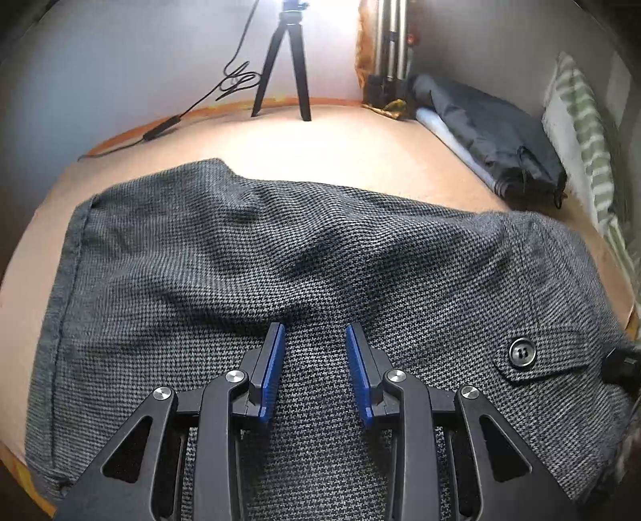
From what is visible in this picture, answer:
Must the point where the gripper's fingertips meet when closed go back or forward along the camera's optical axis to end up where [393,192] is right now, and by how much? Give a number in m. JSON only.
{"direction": "forward", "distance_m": 0.086}

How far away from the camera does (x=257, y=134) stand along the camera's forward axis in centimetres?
27.9

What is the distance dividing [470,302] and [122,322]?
199 mm

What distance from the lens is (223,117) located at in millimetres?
326

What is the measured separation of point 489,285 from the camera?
0.384ft

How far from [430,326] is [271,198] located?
0.12m

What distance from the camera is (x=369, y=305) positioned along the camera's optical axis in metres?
0.12

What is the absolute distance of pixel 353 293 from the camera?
12.3 centimetres

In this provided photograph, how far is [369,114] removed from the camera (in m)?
0.36

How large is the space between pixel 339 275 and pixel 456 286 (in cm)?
6.6

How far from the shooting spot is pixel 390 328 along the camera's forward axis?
118 millimetres

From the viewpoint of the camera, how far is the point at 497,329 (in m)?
0.10

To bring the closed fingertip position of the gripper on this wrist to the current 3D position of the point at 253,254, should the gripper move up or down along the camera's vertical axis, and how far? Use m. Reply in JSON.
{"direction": "up", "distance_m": 0.042}

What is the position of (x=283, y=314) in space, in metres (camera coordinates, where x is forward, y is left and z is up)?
(0.119, 0.017, -0.023)

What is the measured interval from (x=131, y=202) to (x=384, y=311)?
0.19 metres

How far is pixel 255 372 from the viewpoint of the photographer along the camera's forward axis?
0.08 meters

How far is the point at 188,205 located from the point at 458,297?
6.97 inches

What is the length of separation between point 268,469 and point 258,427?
3.9 centimetres

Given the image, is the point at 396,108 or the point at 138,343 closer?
the point at 138,343

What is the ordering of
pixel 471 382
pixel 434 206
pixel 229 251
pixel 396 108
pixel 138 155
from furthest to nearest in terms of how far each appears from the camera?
1. pixel 396 108
2. pixel 138 155
3. pixel 434 206
4. pixel 229 251
5. pixel 471 382

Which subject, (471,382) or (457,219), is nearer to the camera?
(471,382)

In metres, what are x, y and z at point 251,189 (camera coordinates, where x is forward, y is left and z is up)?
(0.160, 0.046, 0.053)

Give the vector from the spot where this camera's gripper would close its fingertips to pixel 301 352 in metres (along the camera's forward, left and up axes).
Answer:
(-0.018, 0.008, -0.006)

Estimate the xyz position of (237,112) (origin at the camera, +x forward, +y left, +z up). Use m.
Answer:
(0.340, 0.134, 0.260)

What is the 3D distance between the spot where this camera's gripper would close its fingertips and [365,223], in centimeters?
6.5

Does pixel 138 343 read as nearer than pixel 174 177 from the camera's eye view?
Yes

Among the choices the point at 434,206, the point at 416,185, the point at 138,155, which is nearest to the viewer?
the point at 434,206
